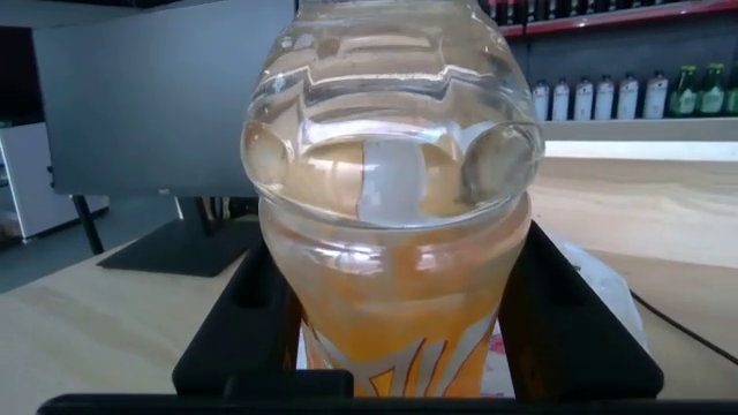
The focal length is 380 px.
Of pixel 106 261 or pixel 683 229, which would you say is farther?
pixel 106 261

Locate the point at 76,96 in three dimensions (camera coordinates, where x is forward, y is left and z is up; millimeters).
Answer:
(627, 490, 190)

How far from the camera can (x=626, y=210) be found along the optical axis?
0.505 meters

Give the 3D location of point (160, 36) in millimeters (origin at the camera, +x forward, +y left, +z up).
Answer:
(569, 316, 264)

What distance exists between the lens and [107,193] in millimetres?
660

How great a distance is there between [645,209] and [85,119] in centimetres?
87.0

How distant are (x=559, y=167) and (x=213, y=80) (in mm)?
517

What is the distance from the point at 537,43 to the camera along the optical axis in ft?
5.919

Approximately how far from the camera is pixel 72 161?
25.80 inches

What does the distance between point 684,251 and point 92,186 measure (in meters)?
0.919

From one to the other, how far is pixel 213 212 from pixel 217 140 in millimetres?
223

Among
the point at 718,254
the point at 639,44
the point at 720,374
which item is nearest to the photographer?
the point at 720,374

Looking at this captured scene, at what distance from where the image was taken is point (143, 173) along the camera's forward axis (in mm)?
636

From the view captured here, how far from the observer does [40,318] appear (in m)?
0.512

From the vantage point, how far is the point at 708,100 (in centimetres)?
111.2

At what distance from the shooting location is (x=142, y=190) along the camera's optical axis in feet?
2.069

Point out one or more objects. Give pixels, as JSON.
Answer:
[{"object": "bottle", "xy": [392, 219]}]

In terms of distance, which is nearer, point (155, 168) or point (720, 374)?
point (720, 374)
